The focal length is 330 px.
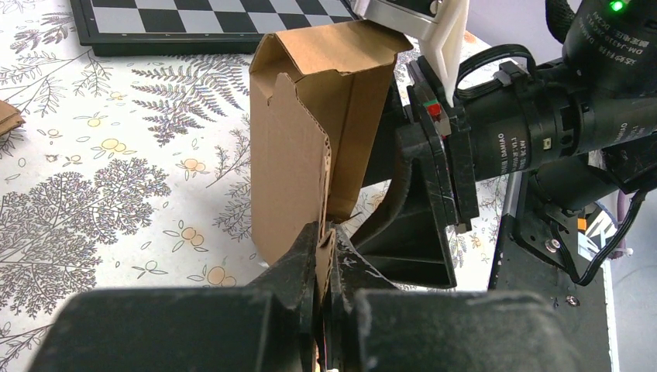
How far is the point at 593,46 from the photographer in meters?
0.147

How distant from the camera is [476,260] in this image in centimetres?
30.9

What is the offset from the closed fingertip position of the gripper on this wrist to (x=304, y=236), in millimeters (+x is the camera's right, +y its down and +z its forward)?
(-7, -1, -28)

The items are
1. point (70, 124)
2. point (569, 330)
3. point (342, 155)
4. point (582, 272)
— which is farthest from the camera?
point (582, 272)

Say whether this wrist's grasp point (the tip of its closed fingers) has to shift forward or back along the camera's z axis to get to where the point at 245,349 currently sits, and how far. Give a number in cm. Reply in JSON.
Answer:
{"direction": "back", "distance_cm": 11.8}

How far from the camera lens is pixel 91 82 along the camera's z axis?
10.84 inches

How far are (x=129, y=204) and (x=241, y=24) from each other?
224 millimetres

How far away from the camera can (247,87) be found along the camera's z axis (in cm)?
33.3

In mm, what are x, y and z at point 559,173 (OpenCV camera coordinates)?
(247, -18, 355)

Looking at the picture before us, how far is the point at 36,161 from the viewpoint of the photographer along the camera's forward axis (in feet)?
0.746

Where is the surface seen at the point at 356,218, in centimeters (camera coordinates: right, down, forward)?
(2.2, 2.5, 28.9)

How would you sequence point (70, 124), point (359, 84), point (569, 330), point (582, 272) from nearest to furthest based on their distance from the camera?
1. point (359, 84)
2. point (70, 124)
3. point (569, 330)
4. point (582, 272)

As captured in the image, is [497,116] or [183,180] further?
[183,180]

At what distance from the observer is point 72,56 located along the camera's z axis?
11.16 inches

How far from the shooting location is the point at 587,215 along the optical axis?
39.4 cm

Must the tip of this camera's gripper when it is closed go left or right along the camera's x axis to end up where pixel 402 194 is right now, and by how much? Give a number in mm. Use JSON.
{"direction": "right", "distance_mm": 36}

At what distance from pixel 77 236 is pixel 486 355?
0.253 m

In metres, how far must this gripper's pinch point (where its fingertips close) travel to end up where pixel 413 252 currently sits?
0.067

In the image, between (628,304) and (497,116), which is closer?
(497,116)

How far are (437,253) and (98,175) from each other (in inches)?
9.27

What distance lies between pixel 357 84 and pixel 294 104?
50 millimetres

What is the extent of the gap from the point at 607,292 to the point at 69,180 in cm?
49.1

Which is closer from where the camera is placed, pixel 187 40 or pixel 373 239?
pixel 373 239

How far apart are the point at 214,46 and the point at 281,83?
0.238m

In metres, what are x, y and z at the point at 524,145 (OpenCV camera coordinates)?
(0.104, -0.024, 0.177)

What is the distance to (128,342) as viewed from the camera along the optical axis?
0.030 m

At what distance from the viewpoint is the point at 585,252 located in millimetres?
359
